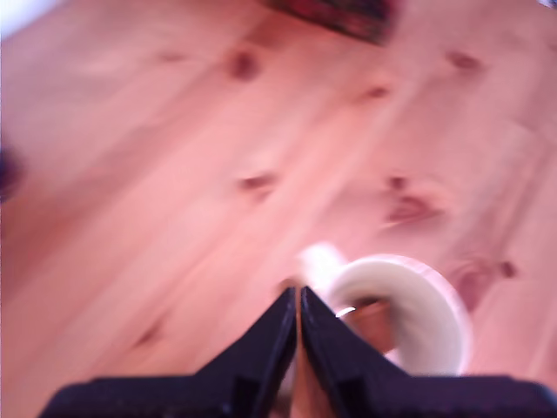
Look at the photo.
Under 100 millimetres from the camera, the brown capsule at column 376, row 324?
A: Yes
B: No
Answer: B
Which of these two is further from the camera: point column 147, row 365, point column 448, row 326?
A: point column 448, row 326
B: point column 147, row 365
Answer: B
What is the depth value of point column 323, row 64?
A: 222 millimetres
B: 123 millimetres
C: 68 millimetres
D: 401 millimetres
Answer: D
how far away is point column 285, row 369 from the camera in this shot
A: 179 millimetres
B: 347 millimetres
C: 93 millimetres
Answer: C
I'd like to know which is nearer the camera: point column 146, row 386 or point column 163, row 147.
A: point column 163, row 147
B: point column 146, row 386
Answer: B
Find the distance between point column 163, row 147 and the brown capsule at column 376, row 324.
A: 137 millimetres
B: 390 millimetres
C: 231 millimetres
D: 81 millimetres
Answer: C
